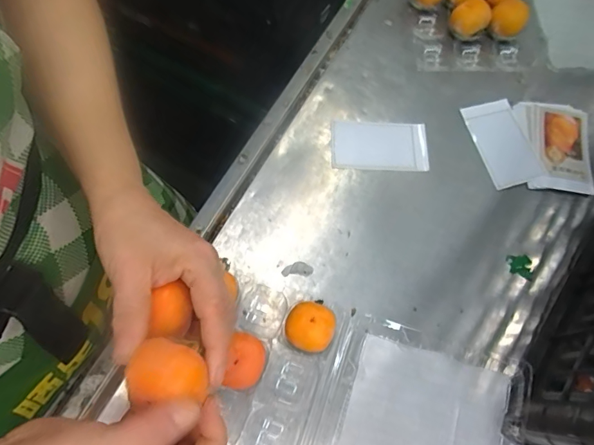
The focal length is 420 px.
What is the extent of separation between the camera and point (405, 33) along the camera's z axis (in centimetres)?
60.8

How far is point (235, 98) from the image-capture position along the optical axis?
0.92m

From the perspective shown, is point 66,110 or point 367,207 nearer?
point 66,110

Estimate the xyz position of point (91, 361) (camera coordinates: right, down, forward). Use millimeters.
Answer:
(-208, 141, 437)

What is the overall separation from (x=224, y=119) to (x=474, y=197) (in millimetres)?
647

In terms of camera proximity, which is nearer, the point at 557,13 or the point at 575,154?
the point at 575,154

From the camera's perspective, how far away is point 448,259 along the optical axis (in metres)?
0.48

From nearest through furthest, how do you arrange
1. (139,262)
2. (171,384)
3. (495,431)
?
(171,384) < (139,262) < (495,431)

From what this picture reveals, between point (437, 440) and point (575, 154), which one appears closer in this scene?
point (437, 440)

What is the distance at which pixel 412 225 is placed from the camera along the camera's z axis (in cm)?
50.4

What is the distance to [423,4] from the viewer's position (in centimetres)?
61.7

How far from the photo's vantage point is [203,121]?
39.97 inches

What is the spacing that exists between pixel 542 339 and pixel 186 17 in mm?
738

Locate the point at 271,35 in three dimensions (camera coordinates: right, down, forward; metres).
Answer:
(-0.040, -0.307, 0.696)

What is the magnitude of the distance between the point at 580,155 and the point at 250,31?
53.0 cm

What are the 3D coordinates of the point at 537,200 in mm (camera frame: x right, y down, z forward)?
(303, -27, 517)

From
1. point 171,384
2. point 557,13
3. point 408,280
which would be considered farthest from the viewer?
point 557,13

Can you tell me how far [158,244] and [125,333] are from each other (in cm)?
5.6

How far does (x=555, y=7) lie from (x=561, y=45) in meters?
0.09

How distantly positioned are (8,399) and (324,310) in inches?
11.10

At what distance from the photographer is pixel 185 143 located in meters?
1.07

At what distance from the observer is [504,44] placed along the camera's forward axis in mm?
602

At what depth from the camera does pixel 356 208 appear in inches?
19.92
